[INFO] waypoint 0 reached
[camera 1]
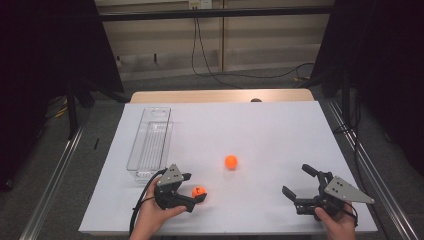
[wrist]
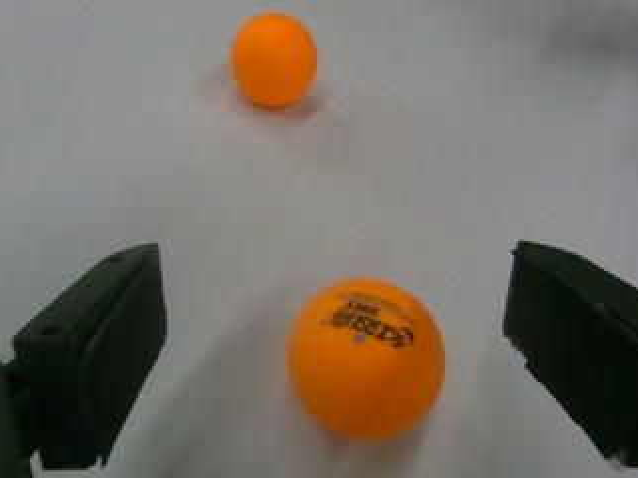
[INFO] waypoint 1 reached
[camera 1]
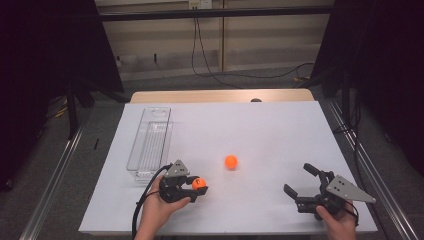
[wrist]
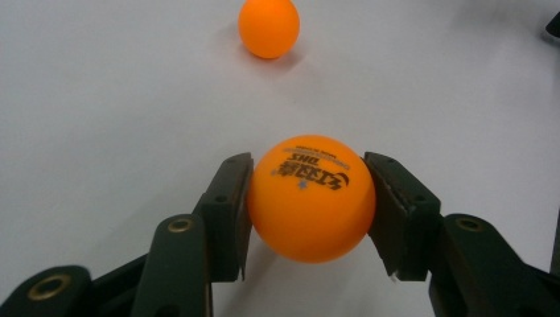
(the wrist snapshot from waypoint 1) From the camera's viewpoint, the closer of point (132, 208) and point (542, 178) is point (132, 208).
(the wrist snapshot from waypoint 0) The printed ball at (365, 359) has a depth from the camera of 9.5 centimeters.
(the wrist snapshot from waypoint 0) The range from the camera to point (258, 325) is 13.4 centimeters.
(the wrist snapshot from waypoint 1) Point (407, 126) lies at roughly 18.5 centimeters from the camera.
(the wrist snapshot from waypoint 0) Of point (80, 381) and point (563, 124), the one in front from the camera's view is point (80, 381).
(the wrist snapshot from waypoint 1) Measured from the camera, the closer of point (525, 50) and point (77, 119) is point (77, 119).
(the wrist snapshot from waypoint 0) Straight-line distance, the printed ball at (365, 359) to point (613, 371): 4.4 centimeters.
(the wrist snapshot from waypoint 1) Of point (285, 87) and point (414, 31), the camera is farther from point (414, 31).
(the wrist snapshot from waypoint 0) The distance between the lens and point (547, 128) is 23.8 centimeters.
